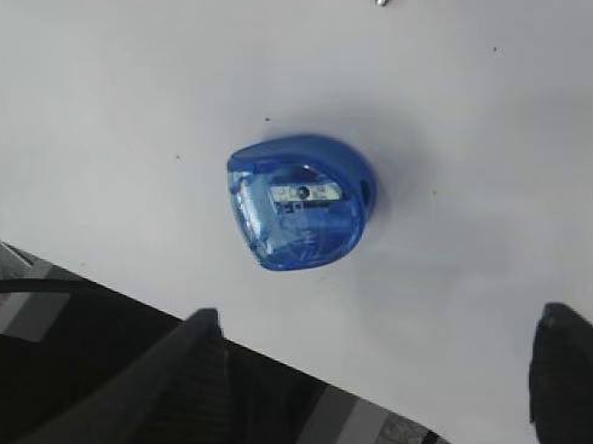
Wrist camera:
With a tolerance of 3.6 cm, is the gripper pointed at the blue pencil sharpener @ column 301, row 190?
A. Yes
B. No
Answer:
A
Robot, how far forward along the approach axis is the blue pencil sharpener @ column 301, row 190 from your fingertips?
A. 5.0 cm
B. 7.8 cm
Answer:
A
